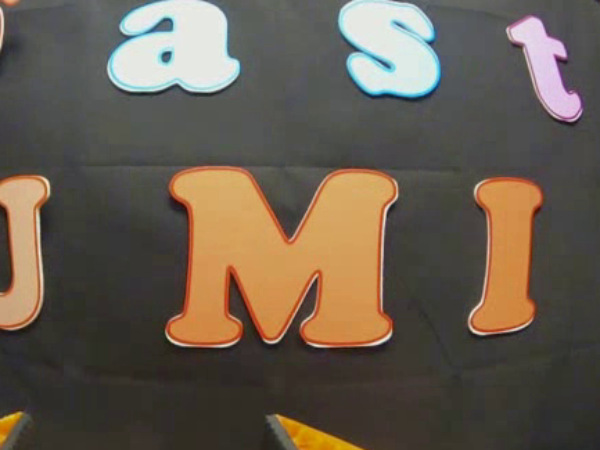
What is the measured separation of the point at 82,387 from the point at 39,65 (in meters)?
0.766

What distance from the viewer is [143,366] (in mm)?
703

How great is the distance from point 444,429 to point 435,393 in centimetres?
8.3

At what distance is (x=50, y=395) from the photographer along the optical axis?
2.246 ft

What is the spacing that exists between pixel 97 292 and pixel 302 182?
1.390 ft

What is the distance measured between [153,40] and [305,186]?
455 millimetres

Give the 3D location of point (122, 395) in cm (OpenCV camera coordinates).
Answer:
(-29.7, 35.2, 69.3)

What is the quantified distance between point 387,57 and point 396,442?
788 mm

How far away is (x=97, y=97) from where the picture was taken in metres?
0.766

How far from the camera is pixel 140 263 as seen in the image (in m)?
0.723

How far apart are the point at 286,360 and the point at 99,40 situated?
31.62 inches

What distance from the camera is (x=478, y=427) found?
2.248ft

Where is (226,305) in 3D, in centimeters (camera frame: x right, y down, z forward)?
(-11.9, 15.2, 72.2)

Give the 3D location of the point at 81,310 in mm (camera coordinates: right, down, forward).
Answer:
(-384, 179, 708)

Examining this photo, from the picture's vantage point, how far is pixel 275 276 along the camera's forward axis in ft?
2.392

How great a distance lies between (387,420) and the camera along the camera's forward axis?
697 mm

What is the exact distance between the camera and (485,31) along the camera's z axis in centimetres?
83.1

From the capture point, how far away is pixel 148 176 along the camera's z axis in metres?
0.745
